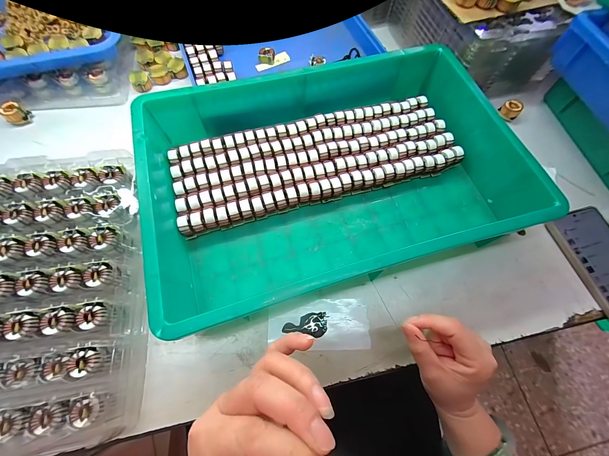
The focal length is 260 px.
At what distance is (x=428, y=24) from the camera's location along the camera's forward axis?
439mm

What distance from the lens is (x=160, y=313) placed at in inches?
8.87

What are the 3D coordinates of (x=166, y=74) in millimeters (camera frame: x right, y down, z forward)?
(-229, -254, 431)

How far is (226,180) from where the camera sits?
33.9cm

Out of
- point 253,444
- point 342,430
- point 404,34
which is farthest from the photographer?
point 404,34

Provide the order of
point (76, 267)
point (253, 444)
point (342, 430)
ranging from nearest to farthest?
1. point (253, 444)
2. point (76, 267)
3. point (342, 430)

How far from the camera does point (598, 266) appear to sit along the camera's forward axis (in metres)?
0.328

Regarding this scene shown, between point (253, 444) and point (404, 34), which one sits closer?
point (253, 444)

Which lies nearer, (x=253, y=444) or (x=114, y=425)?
(x=253, y=444)

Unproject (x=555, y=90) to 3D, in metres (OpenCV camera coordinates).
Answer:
(0.415, -0.228, 0.431)

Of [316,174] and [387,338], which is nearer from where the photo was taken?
[387,338]

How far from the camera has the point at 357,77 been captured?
0.396 m

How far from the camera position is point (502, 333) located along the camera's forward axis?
0.305 meters

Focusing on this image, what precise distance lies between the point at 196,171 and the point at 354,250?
0.760 feet

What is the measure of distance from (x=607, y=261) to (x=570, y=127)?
0.227 metres

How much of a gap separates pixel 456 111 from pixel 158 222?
1.373 ft

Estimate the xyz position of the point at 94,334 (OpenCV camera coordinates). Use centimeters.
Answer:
(-20.6, 10.5, 25.6)

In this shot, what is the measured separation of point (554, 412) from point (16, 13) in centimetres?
174.8

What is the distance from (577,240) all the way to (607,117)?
6.81 inches

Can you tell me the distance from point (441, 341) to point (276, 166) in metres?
0.273

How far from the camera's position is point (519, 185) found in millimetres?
321

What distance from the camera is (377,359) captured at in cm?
28.8

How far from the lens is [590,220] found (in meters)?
0.349
